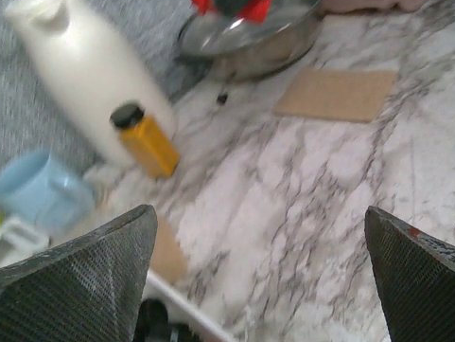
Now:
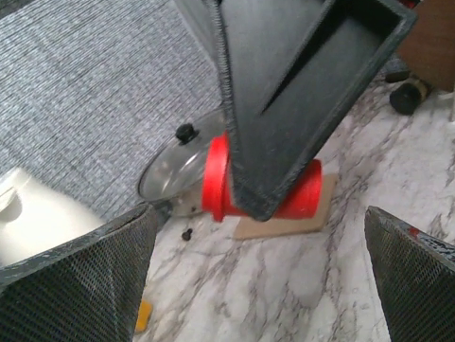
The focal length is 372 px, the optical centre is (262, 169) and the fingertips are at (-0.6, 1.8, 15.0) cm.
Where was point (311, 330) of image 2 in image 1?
[345, 209]
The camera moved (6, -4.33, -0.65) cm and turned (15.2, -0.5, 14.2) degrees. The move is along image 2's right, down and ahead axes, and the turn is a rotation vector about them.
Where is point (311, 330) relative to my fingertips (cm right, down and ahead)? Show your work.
In image 1: (345, 209)
Lens distortion: small
Corrected for the turn = (345, 209) rotated by (-15.2, 0.5, -14.2) degrees = (374, 289)
Shift in x = 374 - 311 = 63 px
Pixels from centre = 374 - 262 = 112 px
Depth = (focal length * move right - pixels from centre * move ahead) / shift = (372 * 6 - 112 * (-0.65)) / 63 = (2232 - (-72.8)) / 63 = 2304.8 / 63 = 36.6 cm
Right of the camera = (x - centre x) * depth / focal length = (311 - 262) * 36.6 / 372 = 4.8 cm
Down from the camera = (y - centre y) * depth / focal length = (330 - 169) * 36.6 / 372 = 15.8 cm
From the fingertips = (right, down, depth) - fingertips = (4.8, 15.8, 36.6) - (-0.6, 1.8, 15.0) = (5.4, 14.0, 21.6) cm
Between the fingers? no
